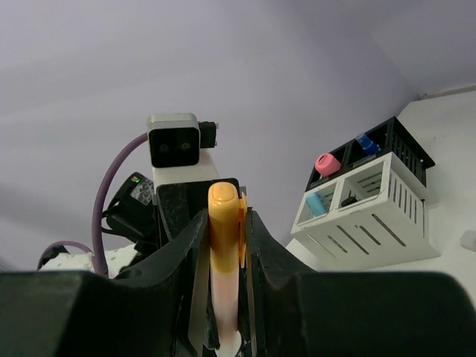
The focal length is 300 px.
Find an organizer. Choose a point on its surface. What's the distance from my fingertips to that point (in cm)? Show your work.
Where the fingertips would meet: pixel (229, 218), depth: about 14.9 cm
Organizer: pixel (379, 230), depth: about 42.6 cm
Forward = object depth - fingertip depth = 42.6 - 14.9 = 27.7 cm
Right of the fingertips: about 21.0 cm
Down from the fingertips: about 5.4 cm
Distance = sqrt(forward^2 + right^2 + down^2) = sqrt(27.7^2 + 21.0^2 + 5.4^2) = 35.2 cm
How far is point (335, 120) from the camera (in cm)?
76.9
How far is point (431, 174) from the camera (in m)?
0.535
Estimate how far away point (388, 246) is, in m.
0.442
